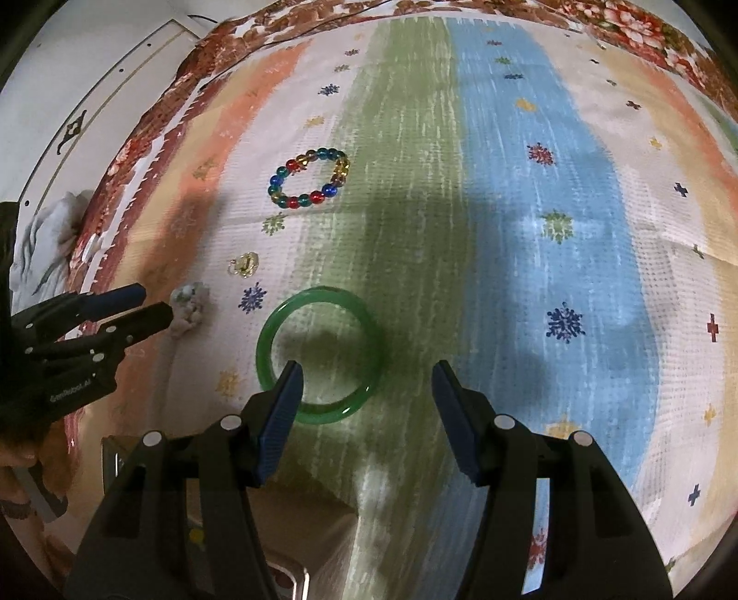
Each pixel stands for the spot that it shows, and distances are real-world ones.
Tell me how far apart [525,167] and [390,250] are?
0.11 m

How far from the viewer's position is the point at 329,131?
21.5 cm

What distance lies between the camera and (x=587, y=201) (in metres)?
0.13

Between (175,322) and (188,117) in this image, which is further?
(188,117)

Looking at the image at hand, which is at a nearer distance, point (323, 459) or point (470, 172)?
point (323, 459)

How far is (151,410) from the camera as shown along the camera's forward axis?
0.550ft

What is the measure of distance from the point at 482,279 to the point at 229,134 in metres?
0.32

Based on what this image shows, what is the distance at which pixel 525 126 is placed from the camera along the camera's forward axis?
0.16 metres

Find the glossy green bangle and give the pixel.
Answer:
(318, 353)

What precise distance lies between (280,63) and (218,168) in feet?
0.81

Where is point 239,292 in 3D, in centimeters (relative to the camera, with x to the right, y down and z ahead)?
(-9.0, -0.4, 18.2)

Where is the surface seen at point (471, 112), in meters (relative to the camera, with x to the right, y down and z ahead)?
(0.083, -0.150, 0.182)

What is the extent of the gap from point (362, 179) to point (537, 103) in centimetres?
17.5

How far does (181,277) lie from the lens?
8.11 inches

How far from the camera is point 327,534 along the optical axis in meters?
0.10

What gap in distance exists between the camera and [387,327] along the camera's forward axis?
14.8 centimetres

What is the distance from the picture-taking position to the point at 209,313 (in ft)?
0.60
